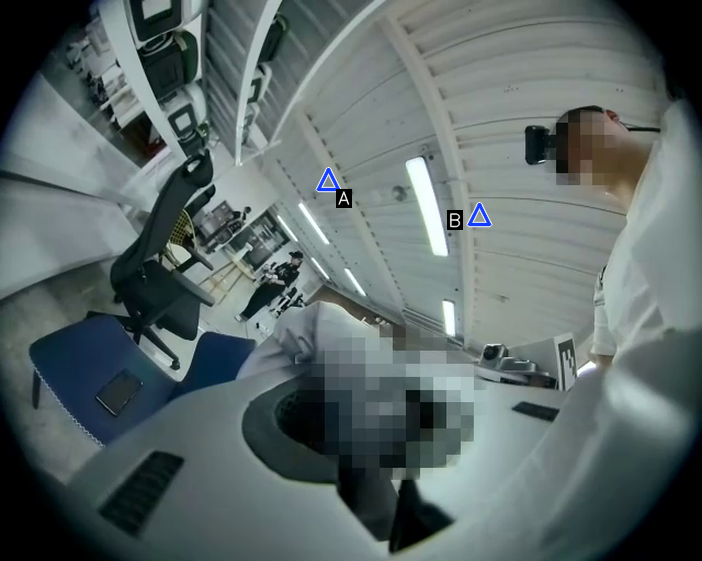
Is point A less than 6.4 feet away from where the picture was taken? No.
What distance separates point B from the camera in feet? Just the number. 5.0
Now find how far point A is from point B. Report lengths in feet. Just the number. 8.1
